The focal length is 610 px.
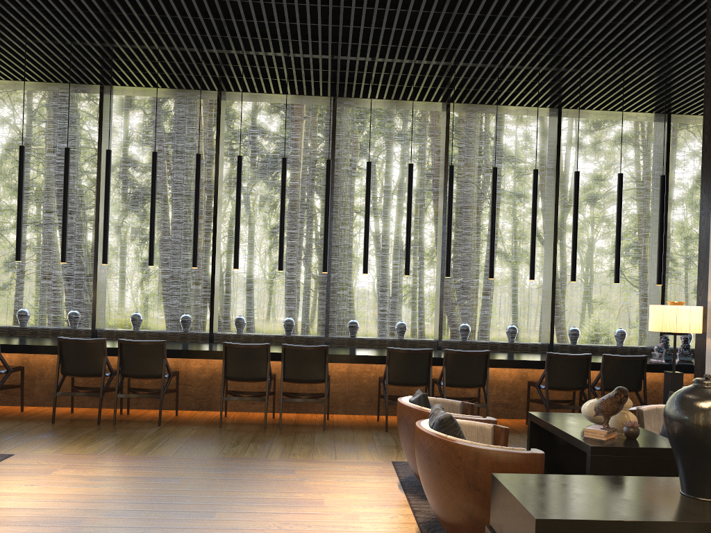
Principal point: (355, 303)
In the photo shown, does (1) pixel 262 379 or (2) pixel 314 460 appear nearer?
(2) pixel 314 460

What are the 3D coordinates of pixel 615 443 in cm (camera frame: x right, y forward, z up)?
(145, 344, -78)

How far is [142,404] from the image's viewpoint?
6.75 m

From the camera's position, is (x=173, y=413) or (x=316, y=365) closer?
(x=316, y=365)

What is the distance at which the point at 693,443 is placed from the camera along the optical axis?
2.40m

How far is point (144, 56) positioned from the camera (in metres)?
7.17

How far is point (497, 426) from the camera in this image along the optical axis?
367cm

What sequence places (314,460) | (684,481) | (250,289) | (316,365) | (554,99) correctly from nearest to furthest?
(684,481) < (314,460) < (316,365) < (554,99) < (250,289)

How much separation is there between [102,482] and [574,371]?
4.46m

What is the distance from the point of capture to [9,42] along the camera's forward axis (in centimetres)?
670

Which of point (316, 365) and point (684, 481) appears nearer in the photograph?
point (684, 481)

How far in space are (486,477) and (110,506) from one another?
7.25 feet

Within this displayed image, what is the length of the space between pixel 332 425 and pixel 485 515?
3386mm

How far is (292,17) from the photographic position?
607cm

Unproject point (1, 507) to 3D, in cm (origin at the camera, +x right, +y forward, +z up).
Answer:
(-204, 355, -118)

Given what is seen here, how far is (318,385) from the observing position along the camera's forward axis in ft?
22.4

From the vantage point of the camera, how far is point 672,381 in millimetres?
4805

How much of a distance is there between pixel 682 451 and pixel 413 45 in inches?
209

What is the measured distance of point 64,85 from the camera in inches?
313

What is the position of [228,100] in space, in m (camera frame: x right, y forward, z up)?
(-1.67, 8.04, 2.64)

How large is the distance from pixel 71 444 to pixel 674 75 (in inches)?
287

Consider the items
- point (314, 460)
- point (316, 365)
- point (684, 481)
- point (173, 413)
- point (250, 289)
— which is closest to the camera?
point (684, 481)

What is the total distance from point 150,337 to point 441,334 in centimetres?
381
